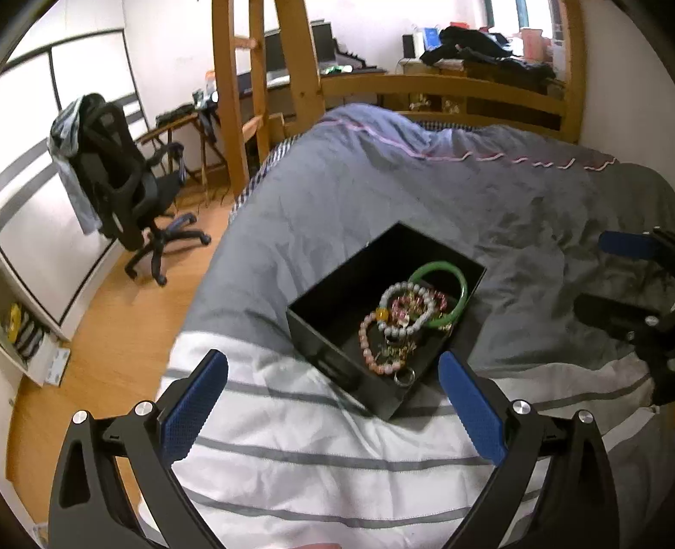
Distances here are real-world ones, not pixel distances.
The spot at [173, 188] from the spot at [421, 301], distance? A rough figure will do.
140 cm
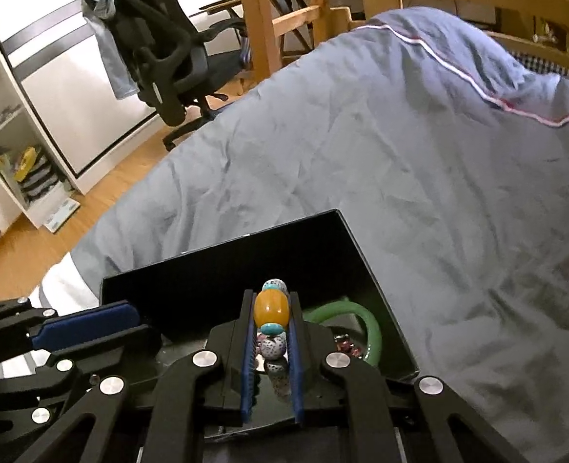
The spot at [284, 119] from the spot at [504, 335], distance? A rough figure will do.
29 cm
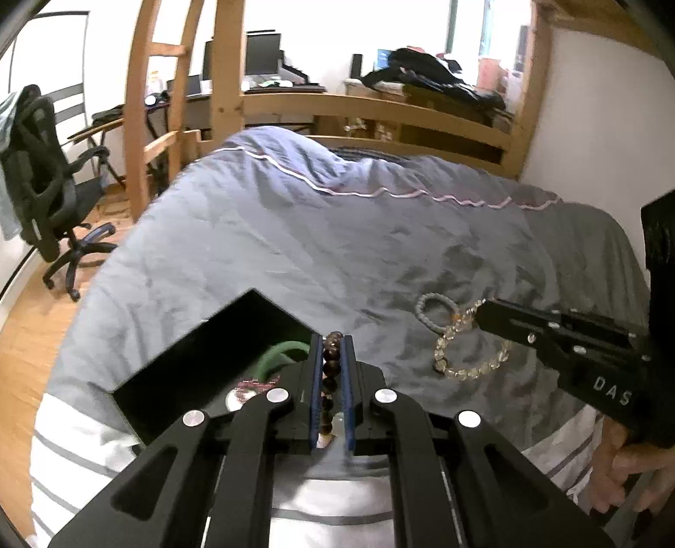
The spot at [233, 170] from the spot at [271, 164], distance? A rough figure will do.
8 cm
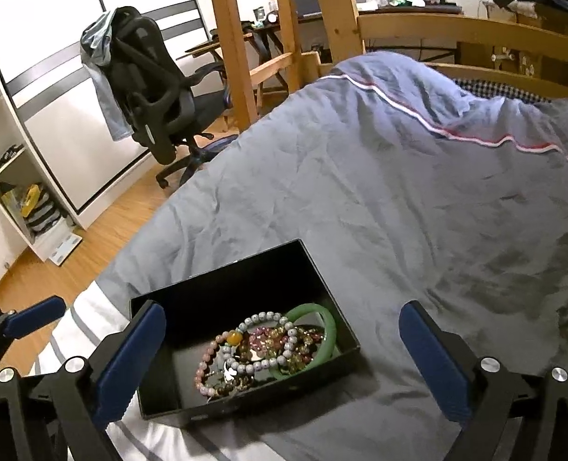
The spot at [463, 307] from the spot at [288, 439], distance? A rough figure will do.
20 cm
